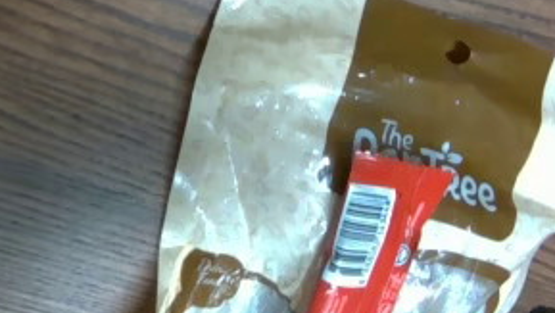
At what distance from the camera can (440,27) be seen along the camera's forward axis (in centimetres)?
21.3

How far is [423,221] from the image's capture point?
0.206 metres

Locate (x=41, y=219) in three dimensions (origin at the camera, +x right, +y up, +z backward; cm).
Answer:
(-8.2, -2.2, -21.0)

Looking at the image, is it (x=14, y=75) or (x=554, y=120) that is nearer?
(x=14, y=75)

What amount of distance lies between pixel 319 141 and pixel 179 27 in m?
0.058

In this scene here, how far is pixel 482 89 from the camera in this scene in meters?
0.215

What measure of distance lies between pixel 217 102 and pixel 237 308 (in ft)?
0.241

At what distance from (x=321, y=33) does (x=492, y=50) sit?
5.9cm

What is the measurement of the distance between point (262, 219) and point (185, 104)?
0.046 m

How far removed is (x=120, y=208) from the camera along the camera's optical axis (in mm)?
215

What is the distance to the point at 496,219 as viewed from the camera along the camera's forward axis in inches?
8.50

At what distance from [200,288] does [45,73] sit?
0.091 meters

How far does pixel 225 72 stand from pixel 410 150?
0.208 ft

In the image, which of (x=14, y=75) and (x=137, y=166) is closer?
(x=14, y=75)

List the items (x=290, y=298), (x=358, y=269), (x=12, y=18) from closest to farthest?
(x=12, y=18), (x=358, y=269), (x=290, y=298)

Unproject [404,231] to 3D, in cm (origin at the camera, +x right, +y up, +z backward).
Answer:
(3.8, -2.3, -20.4)

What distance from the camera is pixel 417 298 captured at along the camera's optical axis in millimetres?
230

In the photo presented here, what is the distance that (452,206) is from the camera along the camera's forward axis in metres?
0.209

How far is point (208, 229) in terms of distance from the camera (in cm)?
21.4

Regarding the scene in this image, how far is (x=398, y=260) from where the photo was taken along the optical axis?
0.677 feet

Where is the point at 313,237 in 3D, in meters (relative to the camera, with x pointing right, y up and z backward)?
(0.011, -0.027, -0.213)

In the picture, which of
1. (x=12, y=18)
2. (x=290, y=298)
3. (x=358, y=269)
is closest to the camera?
(x=12, y=18)

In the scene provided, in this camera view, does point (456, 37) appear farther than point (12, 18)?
Yes
